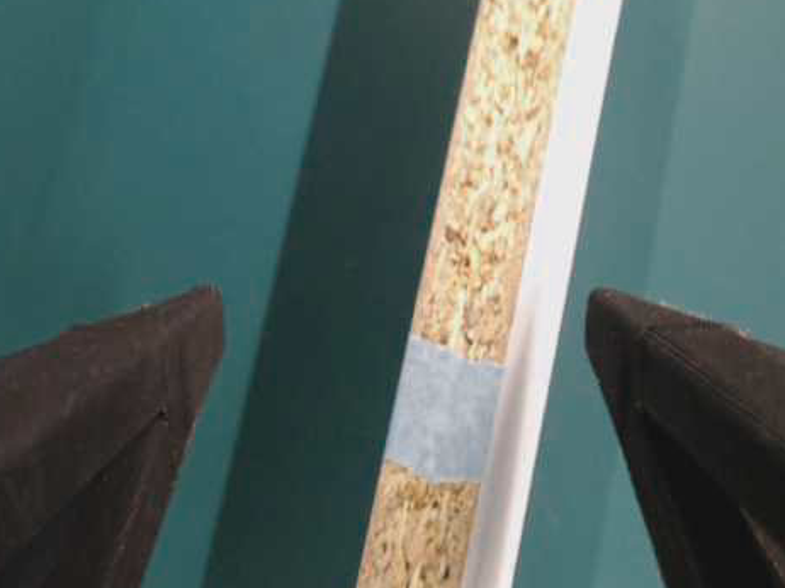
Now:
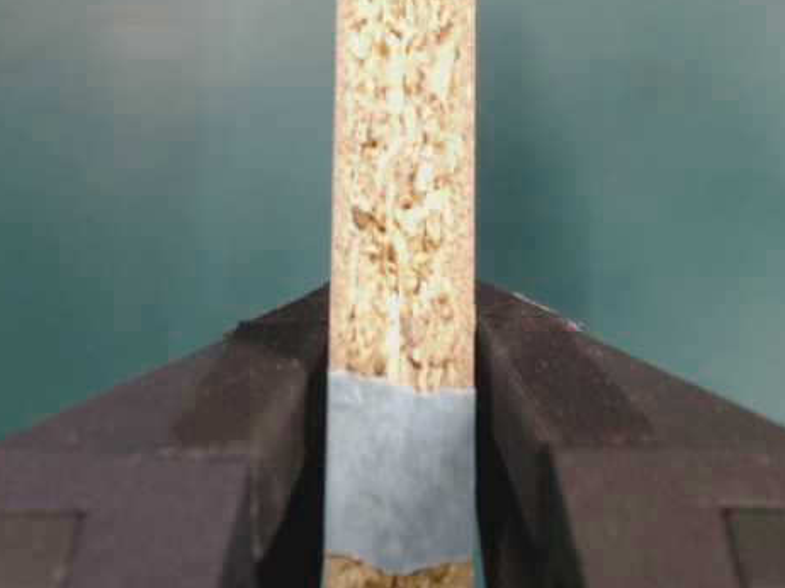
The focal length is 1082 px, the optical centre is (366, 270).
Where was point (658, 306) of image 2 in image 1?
out of view
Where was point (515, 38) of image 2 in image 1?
out of view
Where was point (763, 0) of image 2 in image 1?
out of view
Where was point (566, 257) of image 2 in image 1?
out of view
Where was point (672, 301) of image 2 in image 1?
out of view
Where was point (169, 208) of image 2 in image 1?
out of view
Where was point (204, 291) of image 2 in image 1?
out of view
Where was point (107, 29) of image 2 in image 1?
out of view
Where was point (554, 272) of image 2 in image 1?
out of view
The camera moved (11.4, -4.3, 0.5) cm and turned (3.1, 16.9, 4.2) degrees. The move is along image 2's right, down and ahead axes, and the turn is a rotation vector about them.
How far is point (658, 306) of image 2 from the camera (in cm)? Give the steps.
In image 1: out of view, so can't triangulate
Estimated depth ≈ 20.5 cm
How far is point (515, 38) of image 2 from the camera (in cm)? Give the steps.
In image 1: out of view, so can't triangulate
Estimated depth ≈ 21.0 cm
